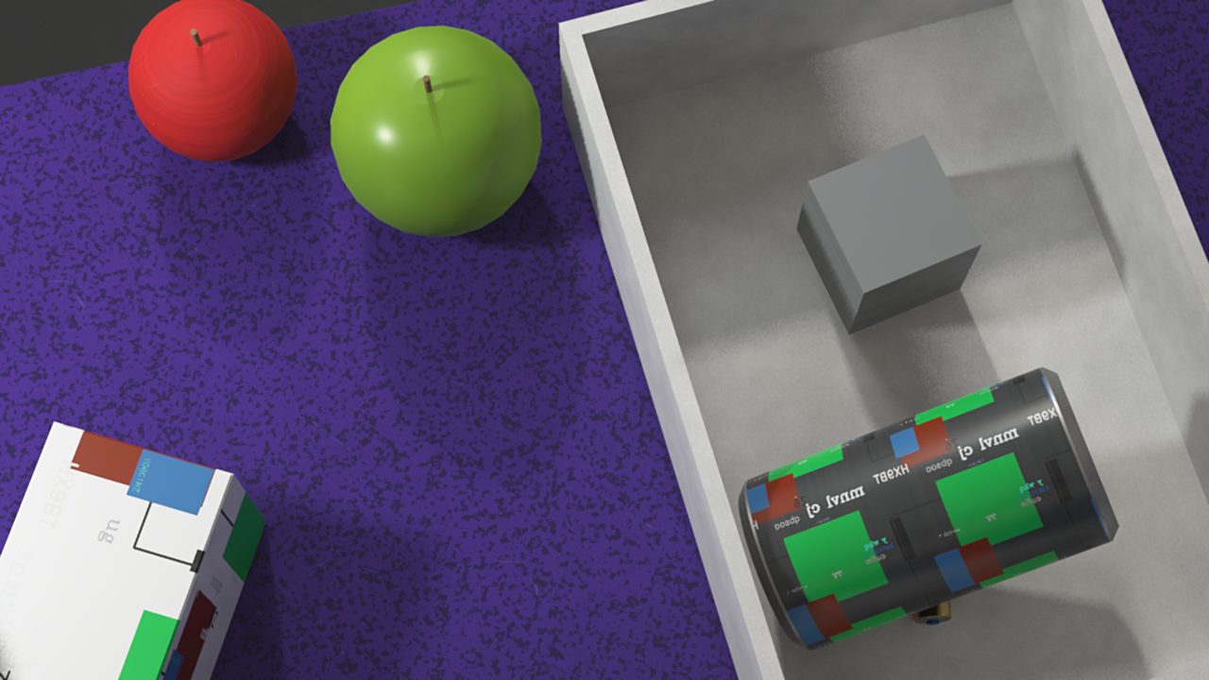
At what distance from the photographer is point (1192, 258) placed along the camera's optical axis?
28.89 inches

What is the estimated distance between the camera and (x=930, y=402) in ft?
2.60

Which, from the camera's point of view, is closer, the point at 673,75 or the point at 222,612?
the point at 222,612

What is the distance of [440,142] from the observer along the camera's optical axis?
75.2 cm

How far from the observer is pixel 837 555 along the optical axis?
2.304ft

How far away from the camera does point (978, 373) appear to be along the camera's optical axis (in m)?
0.80

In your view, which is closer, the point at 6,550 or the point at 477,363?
the point at 6,550

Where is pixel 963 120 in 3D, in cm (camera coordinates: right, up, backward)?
(14.7, 9.0, -83.0)

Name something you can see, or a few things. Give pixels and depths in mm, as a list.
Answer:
- cube (887, 234): 761 mm

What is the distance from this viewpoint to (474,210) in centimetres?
77.0

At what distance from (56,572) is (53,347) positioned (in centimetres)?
13.2

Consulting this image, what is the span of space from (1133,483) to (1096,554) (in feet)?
0.11

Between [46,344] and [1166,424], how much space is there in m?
0.44

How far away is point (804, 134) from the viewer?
828 millimetres

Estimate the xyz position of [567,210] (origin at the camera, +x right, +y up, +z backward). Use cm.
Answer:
(-1.5, 5.3, -82.1)

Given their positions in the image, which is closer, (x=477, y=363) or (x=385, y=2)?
(x=477, y=363)

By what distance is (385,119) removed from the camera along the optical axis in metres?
0.75

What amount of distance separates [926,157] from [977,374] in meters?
0.09
